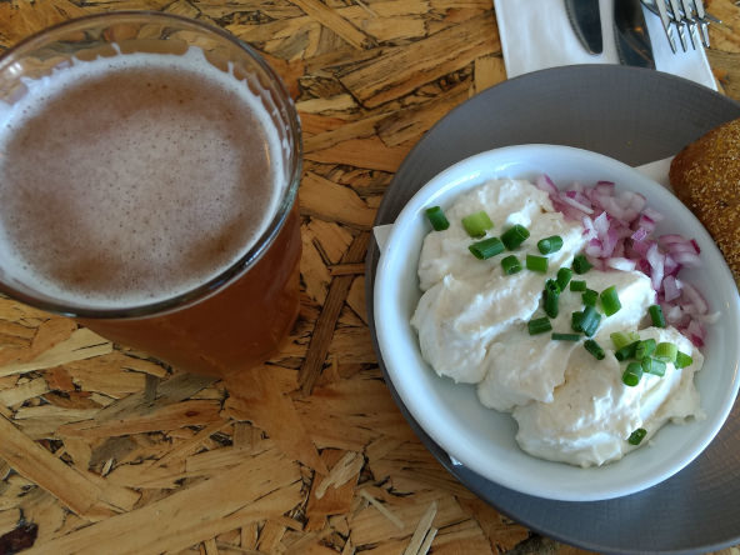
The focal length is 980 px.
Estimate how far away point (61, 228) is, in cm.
32.0
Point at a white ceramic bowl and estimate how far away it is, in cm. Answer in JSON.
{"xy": [496, 428], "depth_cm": 36.7}
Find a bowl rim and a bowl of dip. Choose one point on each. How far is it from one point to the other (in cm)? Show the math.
Bowl rim: at (425, 414), depth ≈ 35.1 cm
Bowl of dip: at (529, 355), depth ≈ 35.0 cm
Offset in the image plane ≈ 4.3 cm
Depth offset = 35.1 - 35.0 = 0.1 cm
Distance = √(offset in the image plane² + depth offset²) = √(4.3² + 0.1²) = 4.3 cm
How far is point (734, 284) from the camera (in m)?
0.378
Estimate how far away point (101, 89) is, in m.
0.338
